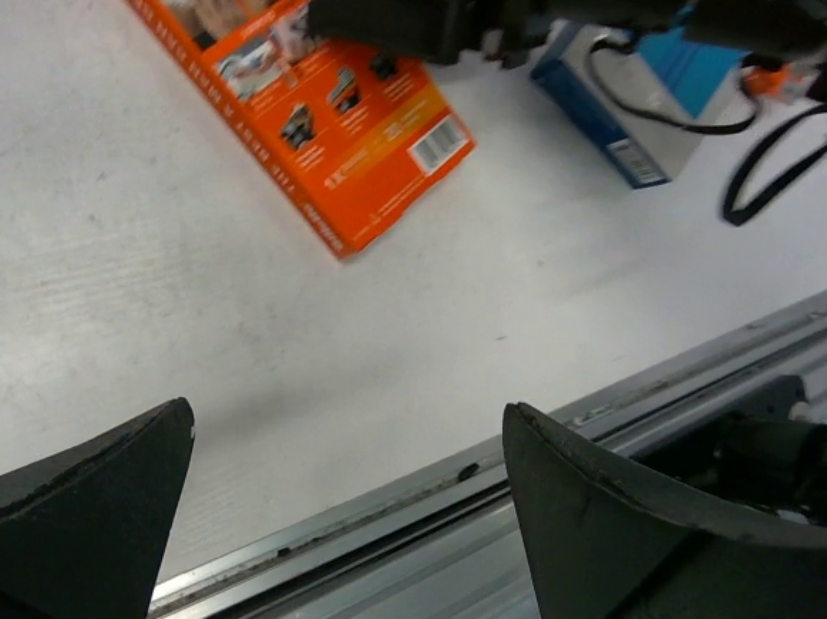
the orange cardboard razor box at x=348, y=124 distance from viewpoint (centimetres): 27.9
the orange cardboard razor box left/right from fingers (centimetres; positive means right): -0.8
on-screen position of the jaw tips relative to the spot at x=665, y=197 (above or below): below
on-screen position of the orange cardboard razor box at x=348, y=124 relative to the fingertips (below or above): above
